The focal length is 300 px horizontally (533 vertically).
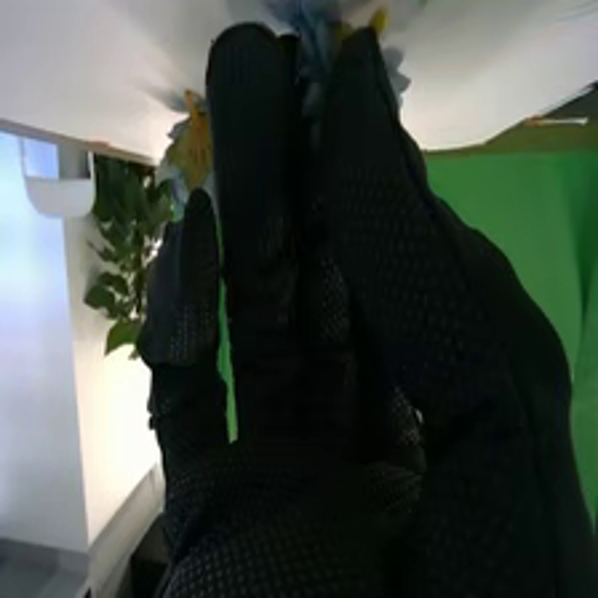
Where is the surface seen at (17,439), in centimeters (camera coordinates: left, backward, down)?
(235.3, -247.6, 66.2)

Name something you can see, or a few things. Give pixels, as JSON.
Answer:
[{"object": "blue flower", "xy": [316, 25]}]

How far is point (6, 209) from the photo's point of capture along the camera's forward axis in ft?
7.52

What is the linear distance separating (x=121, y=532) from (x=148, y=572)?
1.220 feet

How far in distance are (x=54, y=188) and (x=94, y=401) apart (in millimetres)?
1065

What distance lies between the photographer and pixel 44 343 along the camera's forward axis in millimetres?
2387

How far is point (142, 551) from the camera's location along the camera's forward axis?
10.480 ft

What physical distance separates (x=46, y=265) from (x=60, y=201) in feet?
1.22

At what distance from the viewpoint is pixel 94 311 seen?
257.3 centimetres

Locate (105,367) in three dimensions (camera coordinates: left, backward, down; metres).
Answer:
(1.781, -2.715, 0.358)

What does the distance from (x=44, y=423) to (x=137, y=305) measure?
871mm

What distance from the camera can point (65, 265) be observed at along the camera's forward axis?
7.592ft

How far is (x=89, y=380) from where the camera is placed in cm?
255.5

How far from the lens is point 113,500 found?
2.92 meters

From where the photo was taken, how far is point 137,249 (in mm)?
2645
